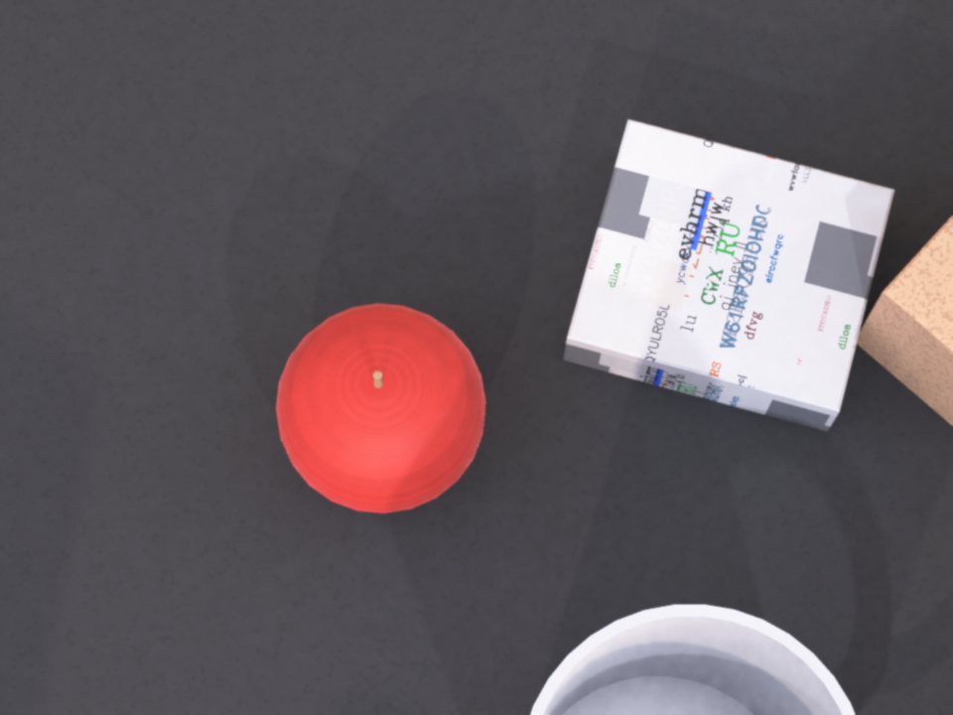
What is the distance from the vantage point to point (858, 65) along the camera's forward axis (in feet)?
2.646

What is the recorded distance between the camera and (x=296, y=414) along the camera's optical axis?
728 millimetres

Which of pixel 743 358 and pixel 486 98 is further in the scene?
pixel 486 98

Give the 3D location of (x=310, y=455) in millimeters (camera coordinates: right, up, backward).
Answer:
(-47, -28, -728)

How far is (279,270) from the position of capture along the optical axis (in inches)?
30.99

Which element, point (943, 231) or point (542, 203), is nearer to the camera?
point (943, 231)

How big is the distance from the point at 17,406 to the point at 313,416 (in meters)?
0.107

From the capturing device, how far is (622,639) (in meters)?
0.660

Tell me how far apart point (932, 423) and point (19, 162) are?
0.963ft

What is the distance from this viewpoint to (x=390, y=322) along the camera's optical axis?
2.397ft

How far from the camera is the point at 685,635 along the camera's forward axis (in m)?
0.675

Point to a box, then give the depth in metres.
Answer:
(729, 275), 0.760 metres

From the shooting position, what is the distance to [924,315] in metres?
0.728

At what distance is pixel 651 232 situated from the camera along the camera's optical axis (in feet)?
2.504

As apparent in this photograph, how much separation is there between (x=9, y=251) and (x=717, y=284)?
0.716 feet

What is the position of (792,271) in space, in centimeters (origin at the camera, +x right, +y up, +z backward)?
(9.4, 2.6, -76.0)
